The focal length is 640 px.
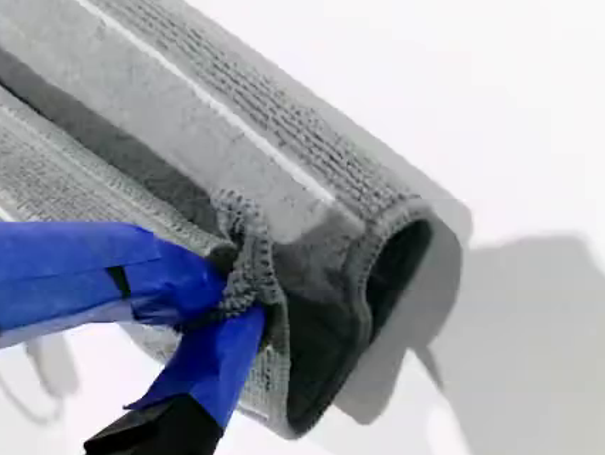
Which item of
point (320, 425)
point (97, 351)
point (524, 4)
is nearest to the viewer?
point (524, 4)

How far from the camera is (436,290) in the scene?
16.2 centimetres

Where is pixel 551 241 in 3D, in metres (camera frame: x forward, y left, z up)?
(0.145, -0.056, -0.003)

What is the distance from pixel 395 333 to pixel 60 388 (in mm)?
163

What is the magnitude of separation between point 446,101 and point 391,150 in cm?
1.8

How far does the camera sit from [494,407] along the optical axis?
16.2 cm

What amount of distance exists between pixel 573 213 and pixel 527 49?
1.46 inches

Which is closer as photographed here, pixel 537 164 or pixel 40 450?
pixel 537 164

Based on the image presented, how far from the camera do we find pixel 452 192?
0.155 metres

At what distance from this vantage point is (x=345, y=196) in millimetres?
145

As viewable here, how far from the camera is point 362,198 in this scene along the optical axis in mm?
145

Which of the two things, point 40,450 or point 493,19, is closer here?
point 493,19

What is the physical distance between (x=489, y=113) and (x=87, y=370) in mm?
186

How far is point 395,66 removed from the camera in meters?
0.156

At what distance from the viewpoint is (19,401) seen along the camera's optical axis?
0.288 m

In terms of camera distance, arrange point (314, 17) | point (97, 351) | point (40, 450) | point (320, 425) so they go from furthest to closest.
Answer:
point (40, 450) → point (97, 351) → point (320, 425) → point (314, 17)

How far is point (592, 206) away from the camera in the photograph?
0.139m

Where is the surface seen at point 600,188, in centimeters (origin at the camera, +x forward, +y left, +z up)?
(13.8, -6.4, 0.8)

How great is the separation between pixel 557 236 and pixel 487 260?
1.7 cm

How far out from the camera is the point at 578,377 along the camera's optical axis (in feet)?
0.488

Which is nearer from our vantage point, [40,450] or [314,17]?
[314,17]

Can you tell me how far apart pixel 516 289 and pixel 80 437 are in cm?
19.8

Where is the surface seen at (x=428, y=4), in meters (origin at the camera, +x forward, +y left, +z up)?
(0.149, -0.029, 0.051)
